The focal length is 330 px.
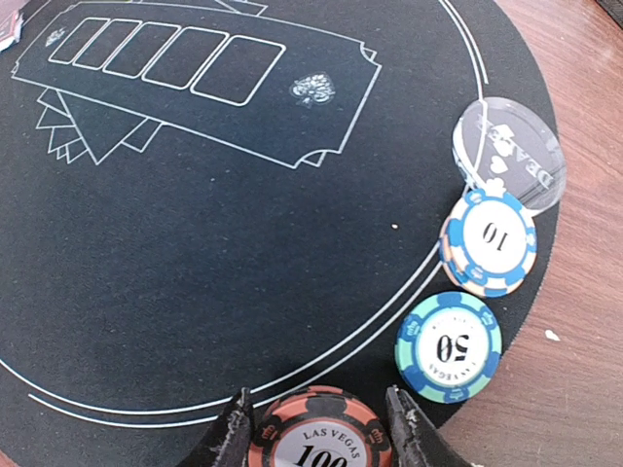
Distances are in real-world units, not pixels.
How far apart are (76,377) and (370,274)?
132mm

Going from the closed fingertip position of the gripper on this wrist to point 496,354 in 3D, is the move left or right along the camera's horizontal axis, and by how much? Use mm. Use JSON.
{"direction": "right", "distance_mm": 63}

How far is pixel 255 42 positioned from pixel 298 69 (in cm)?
3.3

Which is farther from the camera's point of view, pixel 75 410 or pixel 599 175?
pixel 599 175

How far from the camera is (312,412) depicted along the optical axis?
0.079 meters

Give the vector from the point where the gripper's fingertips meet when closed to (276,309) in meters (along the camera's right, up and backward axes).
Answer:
(-0.016, 0.026, -0.025)

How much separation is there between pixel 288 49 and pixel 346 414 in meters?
0.164

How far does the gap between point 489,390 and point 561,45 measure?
0.794ft

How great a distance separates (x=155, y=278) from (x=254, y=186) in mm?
55

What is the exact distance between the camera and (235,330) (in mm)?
114

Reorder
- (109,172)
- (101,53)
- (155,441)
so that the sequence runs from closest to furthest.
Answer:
(155,441) → (109,172) → (101,53)

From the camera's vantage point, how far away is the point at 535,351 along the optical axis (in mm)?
113

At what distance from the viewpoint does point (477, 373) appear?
9.9 cm

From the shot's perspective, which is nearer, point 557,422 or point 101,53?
point 557,422

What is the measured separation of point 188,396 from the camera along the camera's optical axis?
0.106 m

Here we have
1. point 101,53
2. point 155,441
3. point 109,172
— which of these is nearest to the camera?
point 155,441

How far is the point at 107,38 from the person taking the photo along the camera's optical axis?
16.3cm

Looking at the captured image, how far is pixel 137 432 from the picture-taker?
0.329 ft

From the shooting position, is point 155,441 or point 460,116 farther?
point 460,116

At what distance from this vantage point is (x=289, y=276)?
0.120 m

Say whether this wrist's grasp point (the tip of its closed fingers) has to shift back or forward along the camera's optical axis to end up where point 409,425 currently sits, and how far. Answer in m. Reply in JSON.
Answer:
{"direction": "back", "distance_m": 0.023}

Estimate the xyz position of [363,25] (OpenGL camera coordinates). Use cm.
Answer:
(2.7, 11.7, -16.2)

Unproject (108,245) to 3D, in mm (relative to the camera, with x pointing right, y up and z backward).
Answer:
(-89, -6, -123)

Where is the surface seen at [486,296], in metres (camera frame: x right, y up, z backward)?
(0.063, -0.024, -0.110)

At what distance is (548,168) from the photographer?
0.128 m

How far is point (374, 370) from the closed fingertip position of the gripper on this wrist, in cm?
2.7

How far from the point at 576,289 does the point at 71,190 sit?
248mm
